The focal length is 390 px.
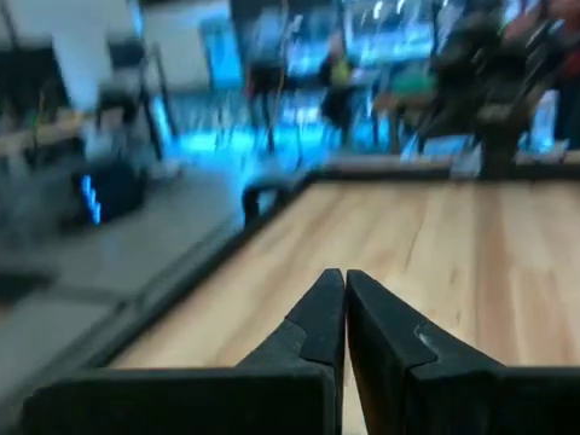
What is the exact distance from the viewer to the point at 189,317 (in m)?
0.44

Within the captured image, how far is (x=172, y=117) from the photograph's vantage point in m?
4.55

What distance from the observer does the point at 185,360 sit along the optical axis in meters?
0.38

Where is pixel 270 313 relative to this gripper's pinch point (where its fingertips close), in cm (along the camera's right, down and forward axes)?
(-3.6, 8.4, 31.8)

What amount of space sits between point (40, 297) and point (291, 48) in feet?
10.02

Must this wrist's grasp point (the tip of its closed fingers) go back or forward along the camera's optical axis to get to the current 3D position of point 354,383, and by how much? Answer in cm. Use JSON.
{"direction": "forward", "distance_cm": 20.9}

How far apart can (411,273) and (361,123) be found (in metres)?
3.68

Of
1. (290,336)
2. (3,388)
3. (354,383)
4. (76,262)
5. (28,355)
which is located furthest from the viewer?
(76,262)

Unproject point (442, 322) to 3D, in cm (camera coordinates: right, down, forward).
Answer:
(14.8, 10.1, 36.9)

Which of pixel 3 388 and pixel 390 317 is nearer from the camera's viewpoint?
pixel 390 317

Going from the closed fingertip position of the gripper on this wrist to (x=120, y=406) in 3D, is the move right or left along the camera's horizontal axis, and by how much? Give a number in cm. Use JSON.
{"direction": "left", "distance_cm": 3.1}

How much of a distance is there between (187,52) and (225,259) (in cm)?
422.2

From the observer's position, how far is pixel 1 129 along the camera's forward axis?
132.00 inches

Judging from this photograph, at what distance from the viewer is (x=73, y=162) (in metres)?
3.46

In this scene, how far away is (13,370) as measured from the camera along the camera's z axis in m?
1.79

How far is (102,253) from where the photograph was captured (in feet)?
9.30

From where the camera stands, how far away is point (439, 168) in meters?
0.74

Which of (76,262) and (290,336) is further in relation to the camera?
(76,262)

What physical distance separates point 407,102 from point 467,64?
0.320ft

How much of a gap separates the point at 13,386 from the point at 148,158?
296.7 centimetres

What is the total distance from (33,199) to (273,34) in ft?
8.92

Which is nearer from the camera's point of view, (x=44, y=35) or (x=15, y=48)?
(x=15, y=48)

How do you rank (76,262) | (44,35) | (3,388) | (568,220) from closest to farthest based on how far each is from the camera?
(568,220)
(3,388)
(76,262)
(44,35)

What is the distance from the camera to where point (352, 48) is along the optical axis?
3.73 meters

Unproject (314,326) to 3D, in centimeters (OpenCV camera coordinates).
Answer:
(0.5, 2.0, 7.1)

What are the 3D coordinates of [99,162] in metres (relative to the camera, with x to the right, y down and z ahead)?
(-1.603, -0.464, 3.371)

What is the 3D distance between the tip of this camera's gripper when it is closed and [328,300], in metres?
0.03
